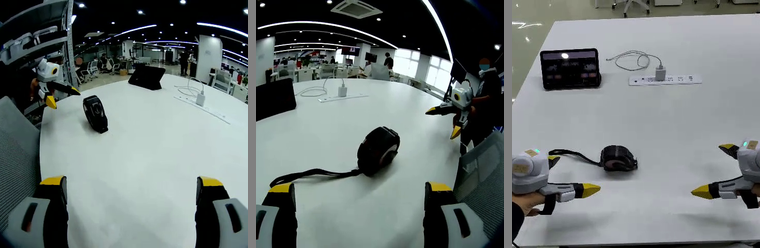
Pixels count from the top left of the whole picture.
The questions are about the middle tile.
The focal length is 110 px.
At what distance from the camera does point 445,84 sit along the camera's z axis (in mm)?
4491

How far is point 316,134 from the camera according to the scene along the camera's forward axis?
0.26 metres

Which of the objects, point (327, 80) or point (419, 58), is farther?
point (419, 58)

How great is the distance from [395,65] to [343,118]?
6749 mm

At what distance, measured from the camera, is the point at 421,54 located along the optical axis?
4822 mm

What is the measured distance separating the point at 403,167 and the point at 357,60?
708.7 centimetres

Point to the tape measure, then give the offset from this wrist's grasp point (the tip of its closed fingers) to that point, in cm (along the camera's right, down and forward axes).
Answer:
(379, 148), offset (1.1, -2.7, 6.4)

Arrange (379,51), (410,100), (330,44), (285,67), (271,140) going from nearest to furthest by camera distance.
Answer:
(271,140), (410,100), (285,67), (330,44), (379,51)

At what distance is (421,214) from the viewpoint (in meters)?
0.15

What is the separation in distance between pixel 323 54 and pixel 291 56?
85.86 inches

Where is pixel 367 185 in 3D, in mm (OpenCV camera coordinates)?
(-20, 115, 184)

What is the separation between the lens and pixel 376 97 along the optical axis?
0.67 metres

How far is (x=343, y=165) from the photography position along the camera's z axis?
208mm

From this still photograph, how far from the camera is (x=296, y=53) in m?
4.25

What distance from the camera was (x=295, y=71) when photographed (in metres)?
2.16

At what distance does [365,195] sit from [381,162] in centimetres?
6.9

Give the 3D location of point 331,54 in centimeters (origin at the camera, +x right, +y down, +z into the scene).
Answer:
(-301.0, -470.4, 569.5)
